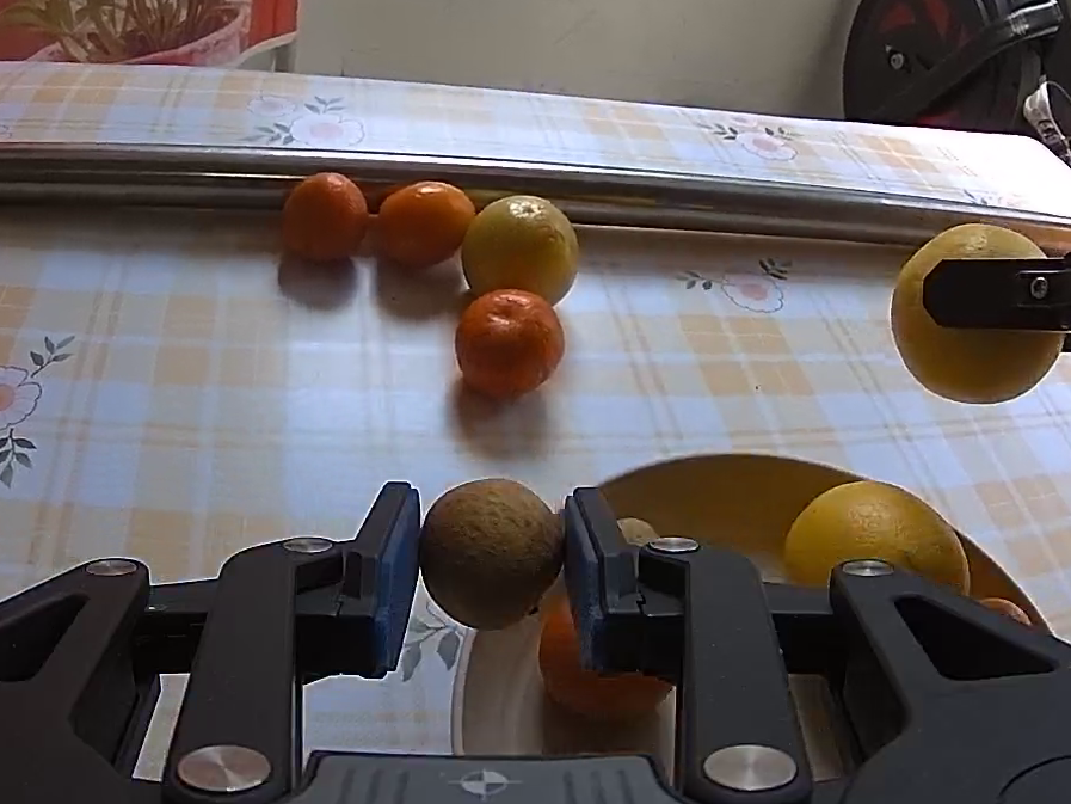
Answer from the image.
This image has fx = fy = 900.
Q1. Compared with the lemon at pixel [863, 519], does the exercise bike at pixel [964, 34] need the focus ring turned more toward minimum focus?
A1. no

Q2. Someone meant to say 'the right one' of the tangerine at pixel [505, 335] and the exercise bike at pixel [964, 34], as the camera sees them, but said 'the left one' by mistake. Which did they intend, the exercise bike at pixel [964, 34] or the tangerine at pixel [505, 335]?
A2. the exercise bike

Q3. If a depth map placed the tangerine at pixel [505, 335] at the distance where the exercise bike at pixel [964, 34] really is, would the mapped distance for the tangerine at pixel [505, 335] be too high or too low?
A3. too high

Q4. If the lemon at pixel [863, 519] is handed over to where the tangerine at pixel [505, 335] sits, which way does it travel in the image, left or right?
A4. left

